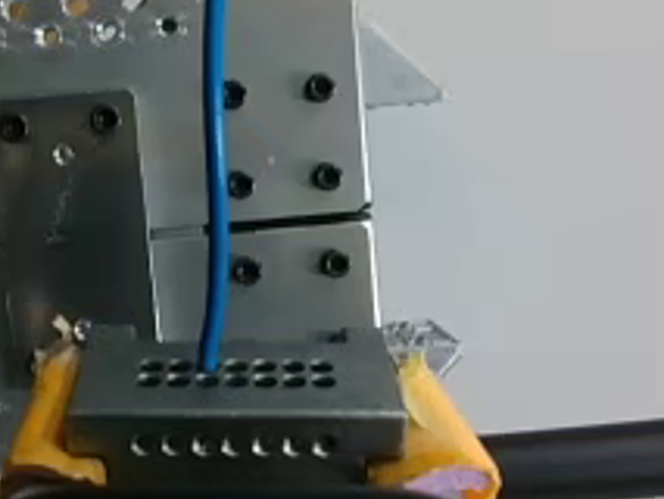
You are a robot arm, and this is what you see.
Find the distance between the point at <441, 88> and the camera.
A) 341 mm B) 541 mm
A
Depth to the point at <247, 279>, please.
A) 573 mm B) 320 mm
B
i need the depth for the point at <384, 104>
A) 166 mm B) 337 mm
B
What's the 3D distance the point at <10, 17> to the point at <275, 216>?
A) 111 mm B) 43 mm C) 69 mm D) 177 mm
A
is the point at <10, 17> closer than 400 mm to the camera
A) No B) Yes
B
